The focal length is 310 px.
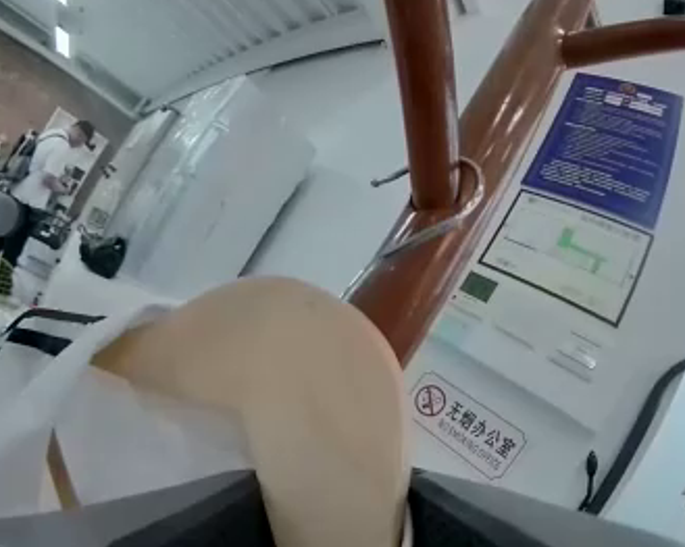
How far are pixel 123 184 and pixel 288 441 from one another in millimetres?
1274

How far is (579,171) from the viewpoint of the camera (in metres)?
0.60

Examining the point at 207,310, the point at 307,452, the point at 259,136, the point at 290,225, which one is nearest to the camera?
the point at 307,452

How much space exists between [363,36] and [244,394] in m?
1.73

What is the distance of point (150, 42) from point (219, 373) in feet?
12.72

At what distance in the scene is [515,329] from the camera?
1.769 feet

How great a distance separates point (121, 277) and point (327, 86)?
1.21 meters

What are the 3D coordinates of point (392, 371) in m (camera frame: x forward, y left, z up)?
(0.089, -0.015, -0.029)

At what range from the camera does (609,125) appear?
23.71 inches

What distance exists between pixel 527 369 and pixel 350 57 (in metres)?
1.57

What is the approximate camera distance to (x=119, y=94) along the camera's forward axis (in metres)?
3.84

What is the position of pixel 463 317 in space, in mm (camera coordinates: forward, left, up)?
(603, -243, -85)

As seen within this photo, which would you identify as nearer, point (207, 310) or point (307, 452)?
point (307, 452)

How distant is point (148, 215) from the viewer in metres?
0.77

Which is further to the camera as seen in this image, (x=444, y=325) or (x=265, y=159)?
(x=265, y=159)

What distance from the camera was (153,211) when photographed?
0.77 meters

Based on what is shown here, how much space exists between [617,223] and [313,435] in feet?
2.37

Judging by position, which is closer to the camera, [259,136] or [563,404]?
[563,404]

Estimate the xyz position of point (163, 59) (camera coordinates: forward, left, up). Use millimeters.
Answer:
(2769, 1855, 2311)

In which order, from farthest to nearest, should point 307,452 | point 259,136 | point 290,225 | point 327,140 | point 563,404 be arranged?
1. point 327,140
2. point 290,225
3. point 259,136
4. point 563,404
5. point 307,452

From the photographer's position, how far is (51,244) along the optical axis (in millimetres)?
2682

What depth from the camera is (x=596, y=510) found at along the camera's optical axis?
328 mm

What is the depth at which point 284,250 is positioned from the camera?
100.9cm
